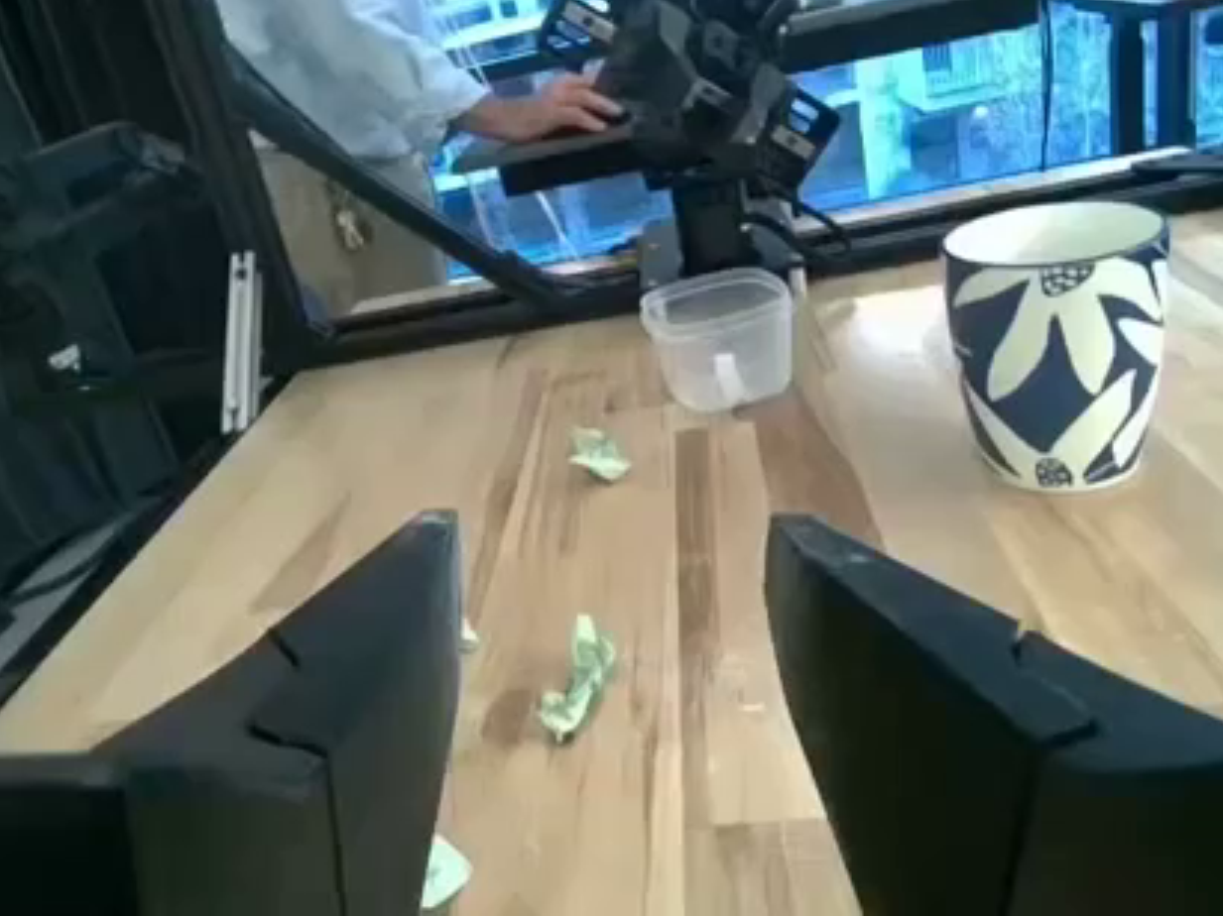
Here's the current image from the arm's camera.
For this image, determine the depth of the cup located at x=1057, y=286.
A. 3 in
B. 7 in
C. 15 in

C. 15 in

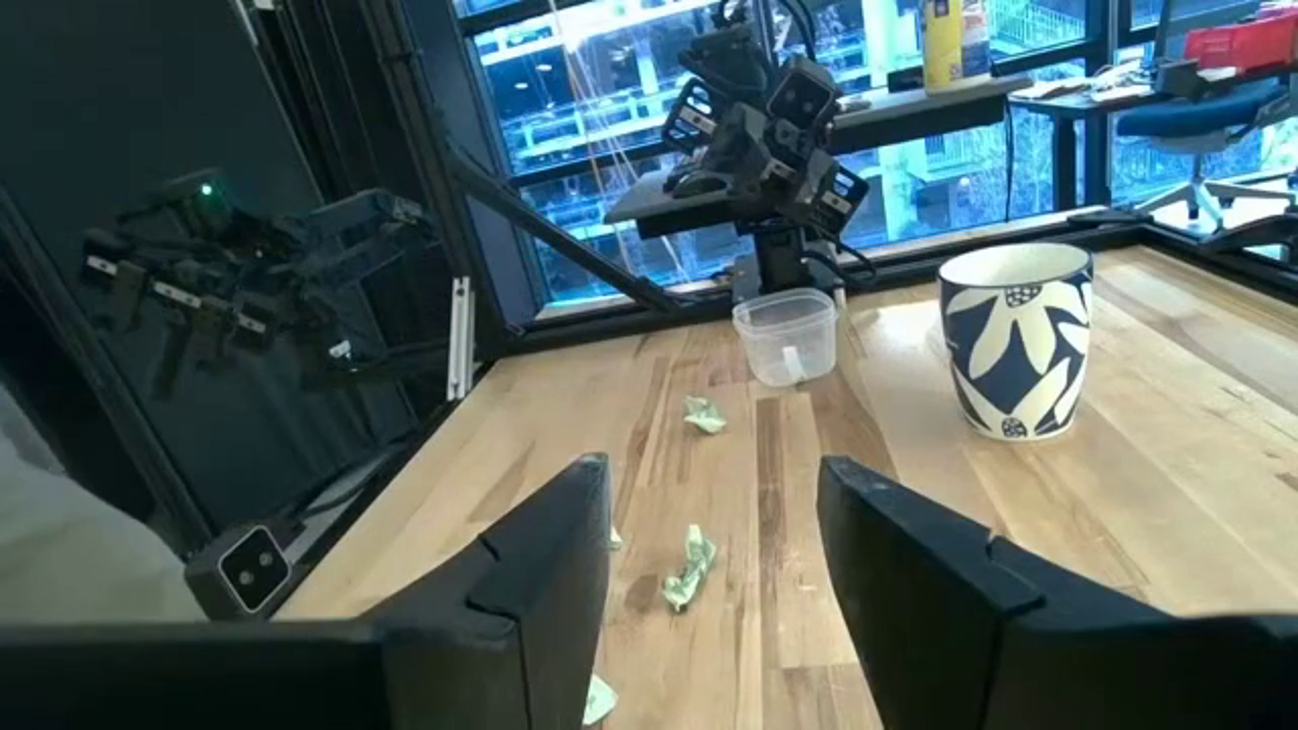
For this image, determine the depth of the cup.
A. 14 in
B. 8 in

A. 14 in

